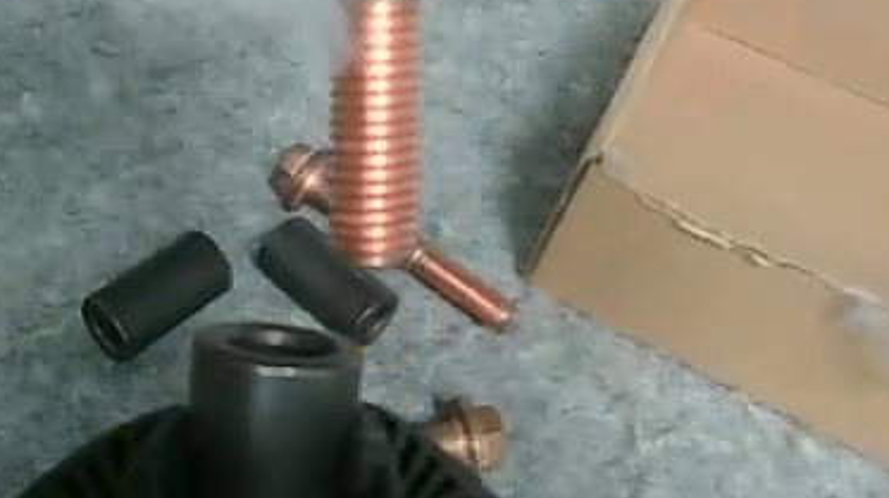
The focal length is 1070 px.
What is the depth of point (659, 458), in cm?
26.2
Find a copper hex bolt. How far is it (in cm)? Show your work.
Location: (463, 427)
Edge pixels: (436, 408), (504, 453)
Size in the image = √((504 − 436)² + (453 − 408)²) = 82 px
True size ≈ 2.0 cm
Distance = focal length × true size / size in the image = 1070 × 2.0 / 82 = 26.1 cm
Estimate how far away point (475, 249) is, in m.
0.297
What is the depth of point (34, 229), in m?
0.276
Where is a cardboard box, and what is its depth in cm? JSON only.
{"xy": [823, 117], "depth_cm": 35.9}
